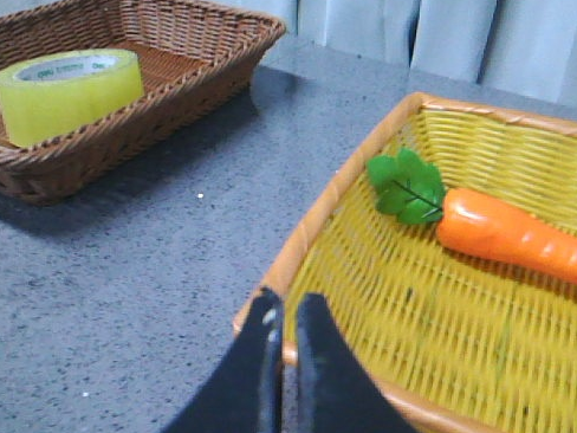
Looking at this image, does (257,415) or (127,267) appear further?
(127,267)

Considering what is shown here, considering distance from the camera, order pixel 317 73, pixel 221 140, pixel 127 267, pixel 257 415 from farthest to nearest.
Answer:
1. pixel 317 73
2. pixel 221 140
3. pixel 127 267
4. pixel 257 415

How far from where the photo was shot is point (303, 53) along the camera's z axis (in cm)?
69.2

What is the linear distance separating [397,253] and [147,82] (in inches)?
13.00

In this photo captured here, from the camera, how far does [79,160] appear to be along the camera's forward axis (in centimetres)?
39.7

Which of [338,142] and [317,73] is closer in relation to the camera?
[338,142]

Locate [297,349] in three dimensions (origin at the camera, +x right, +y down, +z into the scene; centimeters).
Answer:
(0.1, 2.1, 9.5)

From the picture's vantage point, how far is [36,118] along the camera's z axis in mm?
420

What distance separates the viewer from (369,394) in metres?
0.080

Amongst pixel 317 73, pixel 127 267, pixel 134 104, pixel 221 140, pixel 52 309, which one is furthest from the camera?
pixel 317 73

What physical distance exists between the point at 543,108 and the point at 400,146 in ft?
0.877

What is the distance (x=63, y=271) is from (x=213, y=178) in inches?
5.57

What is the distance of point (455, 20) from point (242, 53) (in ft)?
0.832

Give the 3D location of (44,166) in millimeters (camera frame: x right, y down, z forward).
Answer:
(-156, -32, 369)

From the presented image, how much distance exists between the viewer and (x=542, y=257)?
1.148ft

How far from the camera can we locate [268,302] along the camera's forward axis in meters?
0.108

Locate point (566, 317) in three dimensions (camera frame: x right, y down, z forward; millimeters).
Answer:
(162, 58, 345)

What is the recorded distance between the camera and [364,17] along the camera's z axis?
2.160ft

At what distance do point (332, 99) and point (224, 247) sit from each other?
26.0 centimetres

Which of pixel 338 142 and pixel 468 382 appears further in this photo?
pixel 338 142

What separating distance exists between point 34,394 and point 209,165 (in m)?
0.232

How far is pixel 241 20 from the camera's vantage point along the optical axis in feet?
1.959

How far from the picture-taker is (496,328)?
33.6 centimetres
